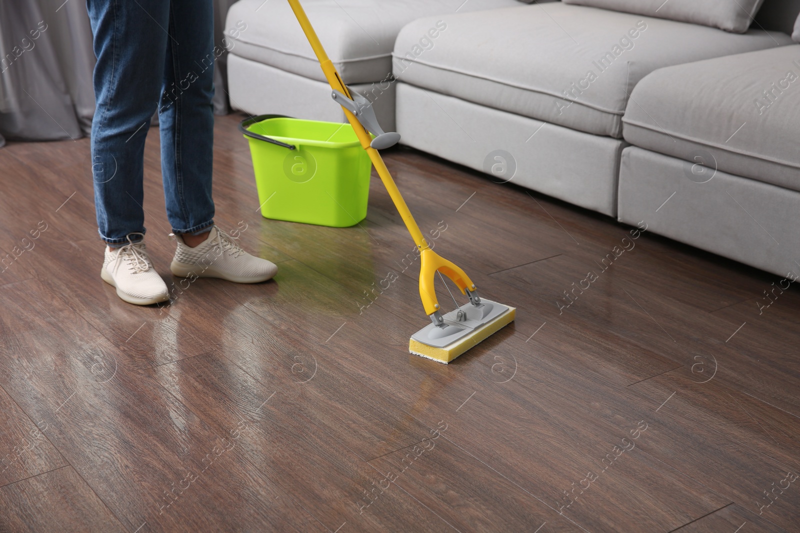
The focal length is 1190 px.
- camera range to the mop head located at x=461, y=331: 2.6m
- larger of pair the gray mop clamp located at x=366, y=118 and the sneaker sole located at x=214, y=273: The sneaker sole
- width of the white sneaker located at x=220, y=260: 0.1m
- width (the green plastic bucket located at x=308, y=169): 0.3m
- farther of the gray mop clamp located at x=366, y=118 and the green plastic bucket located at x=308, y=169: The green plastic bucket
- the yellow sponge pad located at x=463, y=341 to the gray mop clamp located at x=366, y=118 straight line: 0.5m
